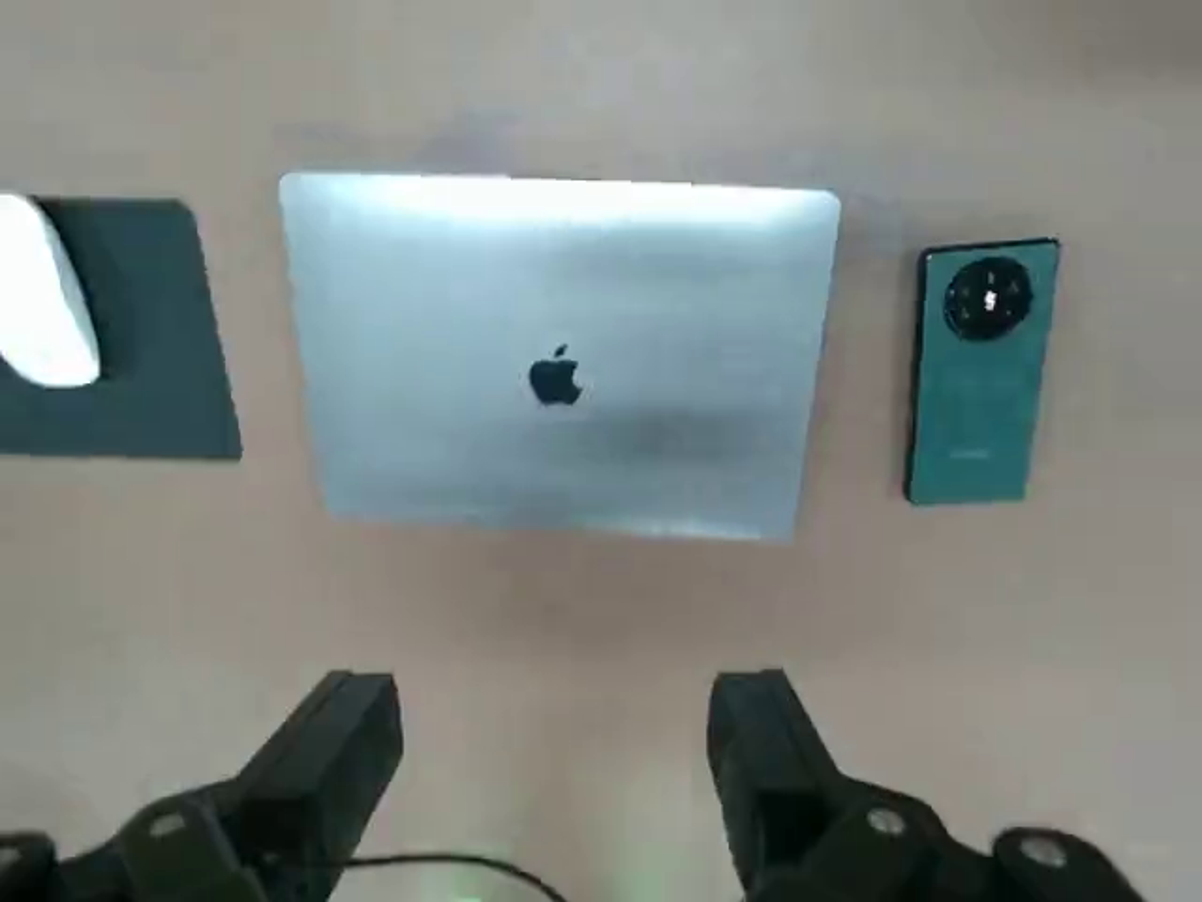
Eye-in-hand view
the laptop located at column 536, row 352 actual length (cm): 30.7
